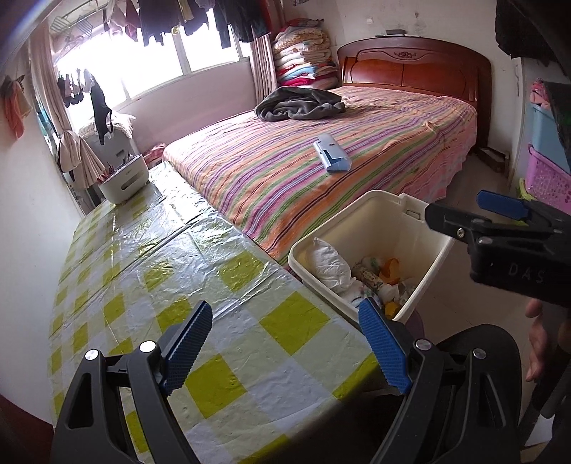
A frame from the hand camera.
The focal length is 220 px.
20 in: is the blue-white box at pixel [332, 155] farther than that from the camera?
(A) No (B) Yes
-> A
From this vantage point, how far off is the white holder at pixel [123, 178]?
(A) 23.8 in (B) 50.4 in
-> A
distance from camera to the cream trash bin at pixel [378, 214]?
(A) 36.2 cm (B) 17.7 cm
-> A
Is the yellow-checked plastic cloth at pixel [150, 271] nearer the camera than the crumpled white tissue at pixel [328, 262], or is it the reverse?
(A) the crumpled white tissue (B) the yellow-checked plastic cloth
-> A
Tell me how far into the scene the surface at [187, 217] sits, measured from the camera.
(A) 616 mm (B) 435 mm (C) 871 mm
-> B
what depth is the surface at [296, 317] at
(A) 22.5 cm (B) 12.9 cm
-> A
